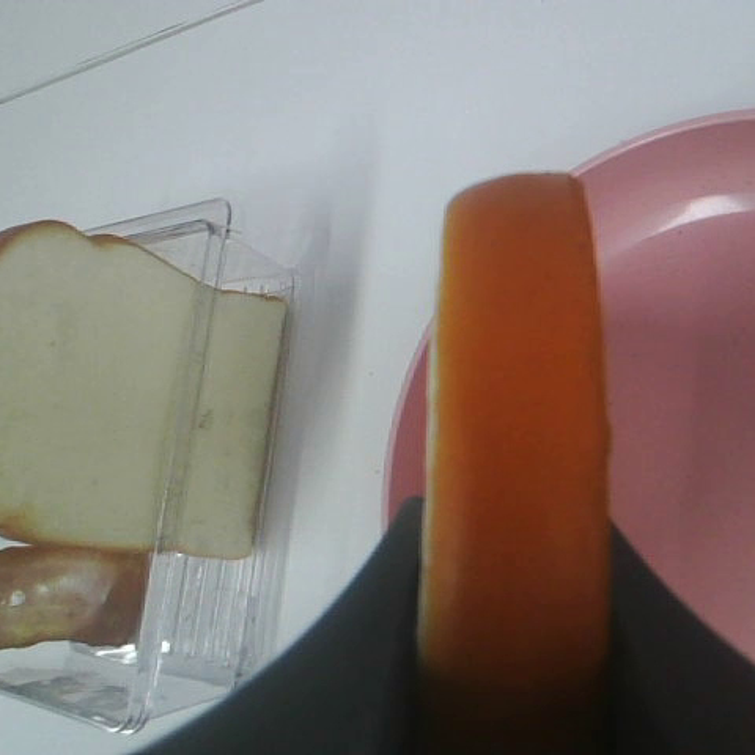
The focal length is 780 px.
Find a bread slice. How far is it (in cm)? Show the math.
Location: (513, 633)
Edges: (429, 461), (607, 465)
Apparent size = sqrt((607 - 429)^2 + (465 - 461)^2) = 178 px
Actual size: about 1.8 cm
Distance from the camera = focal length * actual size / apparent size = 780 * 1.8 / 178 = 7.9 cm
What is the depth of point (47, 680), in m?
0.323
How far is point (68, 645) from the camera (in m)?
0.346
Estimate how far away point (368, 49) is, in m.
0.357
